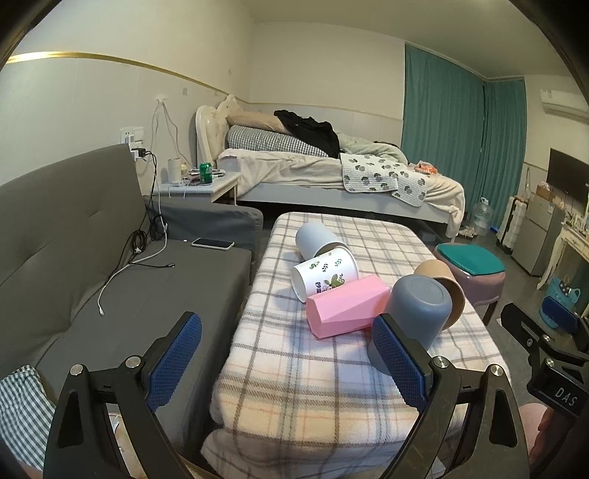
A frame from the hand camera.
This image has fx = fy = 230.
Q: Am I right that the spot at pixel 211,252 is closer to the camera than the spot at pixel 456,317, or not?
A: nope
Q: From the camera, how far is the spot at pixel 147,315? Answer in a sentence.
A: It's roughly 50.7 cm from the lens.
Q: The spot at pixel 204,205 closer than 40 cm to the lens?
A: nope
